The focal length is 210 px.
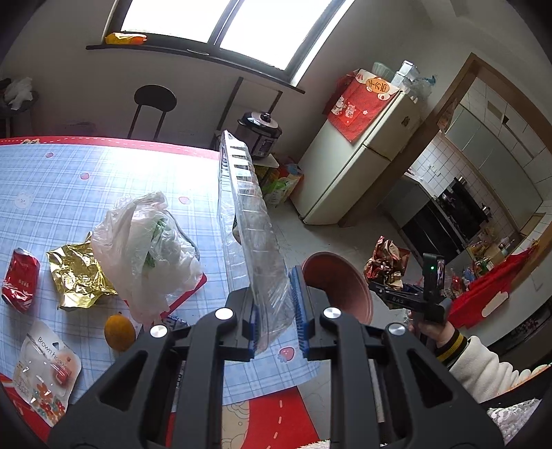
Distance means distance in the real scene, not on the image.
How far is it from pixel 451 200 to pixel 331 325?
3.467 metres

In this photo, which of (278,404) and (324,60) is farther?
(324,60)

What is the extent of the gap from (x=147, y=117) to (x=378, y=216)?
118.66 inches

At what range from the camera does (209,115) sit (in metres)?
1.305

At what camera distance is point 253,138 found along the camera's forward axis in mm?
1199

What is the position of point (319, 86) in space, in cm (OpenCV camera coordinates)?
(34.6, -108.5, 143.5)

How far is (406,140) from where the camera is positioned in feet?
4.637

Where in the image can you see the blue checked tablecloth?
(69, 180)

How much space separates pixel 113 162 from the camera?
40.3 centimetres

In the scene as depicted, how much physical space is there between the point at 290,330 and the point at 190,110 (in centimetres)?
140.8

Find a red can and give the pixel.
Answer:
(20, 285)

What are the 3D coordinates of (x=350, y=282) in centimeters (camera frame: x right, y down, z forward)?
(23.3, 19.0, 61.9)

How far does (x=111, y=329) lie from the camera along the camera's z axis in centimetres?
18.2

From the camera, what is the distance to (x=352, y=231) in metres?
2.202

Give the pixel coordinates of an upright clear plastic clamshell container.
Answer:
(248, 221)

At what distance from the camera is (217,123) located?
1.383 m

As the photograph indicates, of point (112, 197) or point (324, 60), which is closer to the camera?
point (112, 197)

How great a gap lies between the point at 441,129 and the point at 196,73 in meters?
1.961

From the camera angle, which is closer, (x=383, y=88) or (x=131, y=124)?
(x=131, y=124)

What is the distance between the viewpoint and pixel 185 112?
1.193 metres
